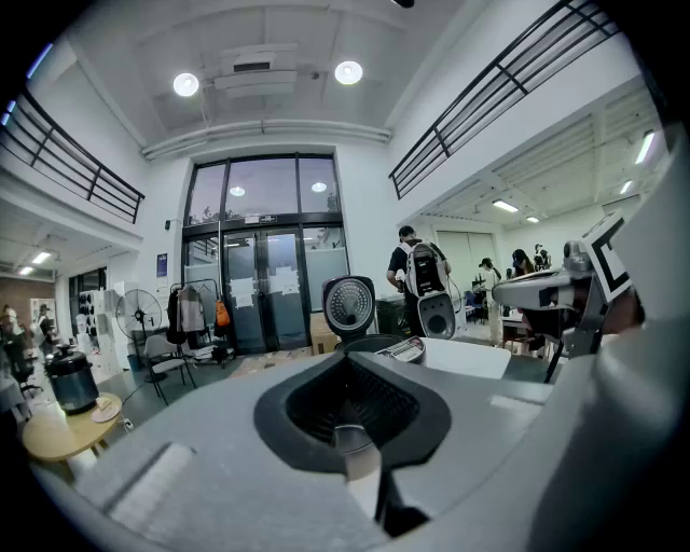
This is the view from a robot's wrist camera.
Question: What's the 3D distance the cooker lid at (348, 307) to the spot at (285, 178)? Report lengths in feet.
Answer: 11.9 feet

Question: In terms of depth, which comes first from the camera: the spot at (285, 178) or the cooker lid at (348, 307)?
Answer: The cooker lid at (348, 307)

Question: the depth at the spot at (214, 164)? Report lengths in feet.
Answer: 9.1 feet

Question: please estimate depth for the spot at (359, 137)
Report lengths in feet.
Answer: 10.9 feet

